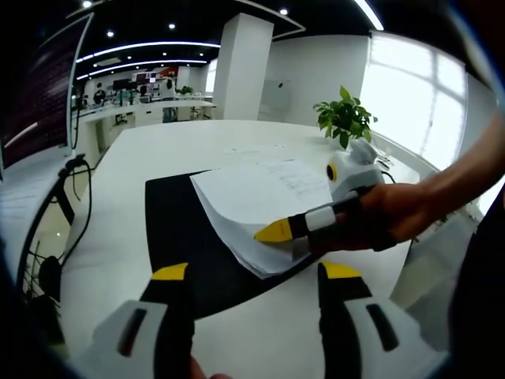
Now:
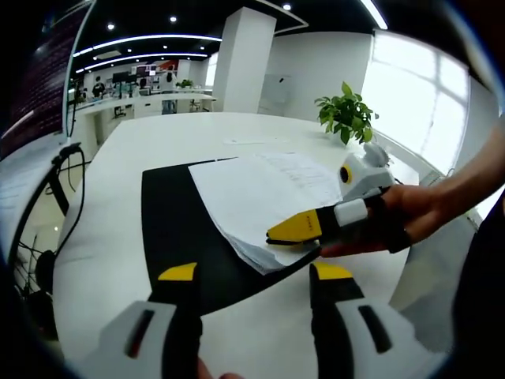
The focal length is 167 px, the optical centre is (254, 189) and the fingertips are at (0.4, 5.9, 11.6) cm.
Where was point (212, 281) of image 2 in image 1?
[214, 285]
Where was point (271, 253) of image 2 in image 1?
[268, 258]
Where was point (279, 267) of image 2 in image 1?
[278, 271]
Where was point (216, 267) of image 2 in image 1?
[217, 272]
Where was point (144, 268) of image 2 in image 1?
[150, 273]
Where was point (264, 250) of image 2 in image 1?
[262, 255]
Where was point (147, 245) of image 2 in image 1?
[152, 252]
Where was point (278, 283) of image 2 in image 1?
[278, 286]
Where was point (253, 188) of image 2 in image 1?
[253, 196]
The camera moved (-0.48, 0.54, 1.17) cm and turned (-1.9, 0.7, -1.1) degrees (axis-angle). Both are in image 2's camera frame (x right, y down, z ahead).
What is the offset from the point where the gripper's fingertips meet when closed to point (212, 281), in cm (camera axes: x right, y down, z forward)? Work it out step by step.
Match in image 1: (214, 285)
Lens distortion: too large to triangulate
Depth by eye ≈ 16.7 cm
Right of the camera ≈ -4.8 cm
Down from the camera ≈ 10.6 cm
From the fingertips = (right, down, depth) - fingertips = (-4.8, 10.6, 16.7) - (0.4, 5.9, 11.6) = (-5.2, 4.7, 5.1) cm
Between the fingers? no
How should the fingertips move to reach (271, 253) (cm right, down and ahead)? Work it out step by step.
Match in image 1: (268, 258)
Lens distortion: small
Without the rotation = (268, 258) rotated by (1.9, -0.7, 1.1) degrees = (265, 252)
Parallax in x = 265 - 271 = -6 px, too small to triangulate
Depth by eye ≈ 20.5 cm
Right of the camera ≈ 2.1 cm
Down from the camera ≈ 8.4 cm
From the fingertips = (right, down, depth) - fingertips = (2.1, 8.4, 20.5) - (0.4, 5.9, 11.6) = (1.7, 2.5, 8.9) cm
Between the fingers? no
